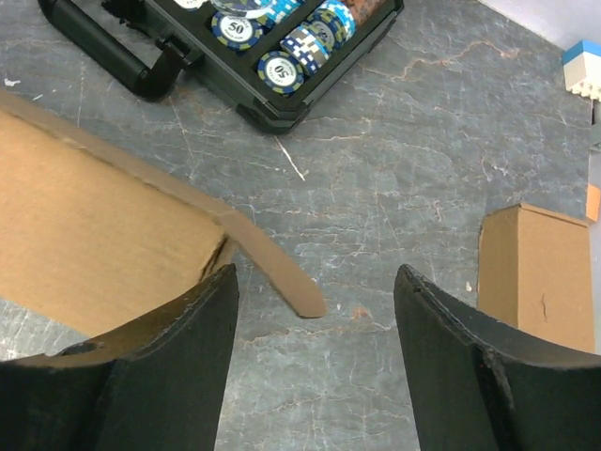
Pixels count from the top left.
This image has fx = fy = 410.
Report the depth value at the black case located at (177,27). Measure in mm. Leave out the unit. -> 320
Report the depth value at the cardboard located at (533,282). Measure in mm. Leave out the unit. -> 379
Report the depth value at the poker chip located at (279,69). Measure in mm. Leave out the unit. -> 347
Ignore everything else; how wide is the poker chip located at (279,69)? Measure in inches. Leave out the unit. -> 1.5
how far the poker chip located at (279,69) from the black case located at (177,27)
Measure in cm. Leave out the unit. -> 8.6
